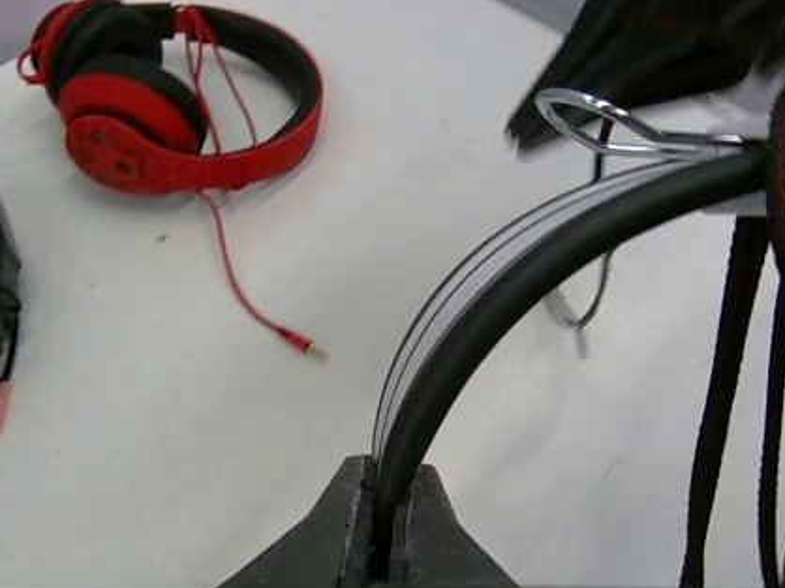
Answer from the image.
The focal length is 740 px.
Input: Hit the black ear cushion near (x=104, y=27) sideways toward the farthest side edge of the frame. Which way is that, left or right?
Output: Right
Input: Reading the photo left to right like a line of English text, do you come to the black ear cushion near (x=104, y=27) after or before the photo's centre?
Output: Before
Input: The headphones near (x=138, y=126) should sit in the middle of the final image. Adding canvas is not allowed, only trimming: which side, right or left?
Output: Right
Input: Which half of the photo could you skip when looking for the headphones, left or right?
Output: Right
